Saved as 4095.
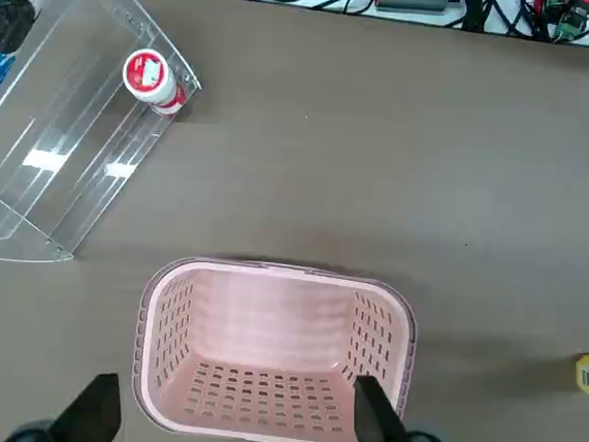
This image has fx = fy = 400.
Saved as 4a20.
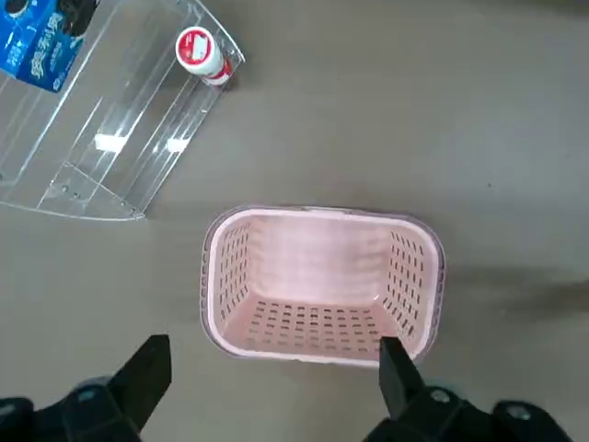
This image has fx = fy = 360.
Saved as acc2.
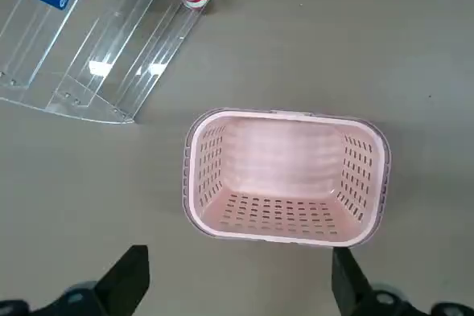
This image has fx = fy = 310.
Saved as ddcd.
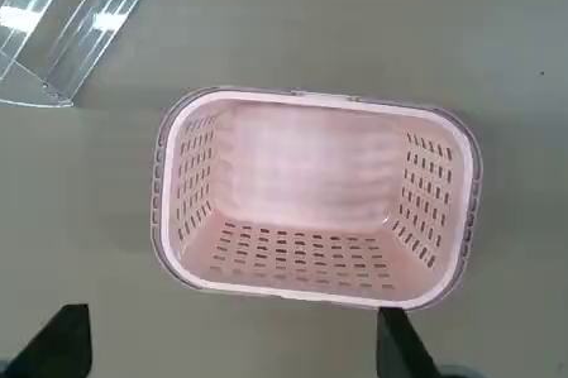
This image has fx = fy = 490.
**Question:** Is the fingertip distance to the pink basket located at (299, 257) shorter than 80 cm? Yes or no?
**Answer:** yes

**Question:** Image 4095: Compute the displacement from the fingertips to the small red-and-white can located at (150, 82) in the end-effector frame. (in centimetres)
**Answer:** left: 12.3, up: 20.5, forward: 32.6

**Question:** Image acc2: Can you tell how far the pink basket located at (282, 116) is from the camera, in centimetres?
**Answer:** 45.3

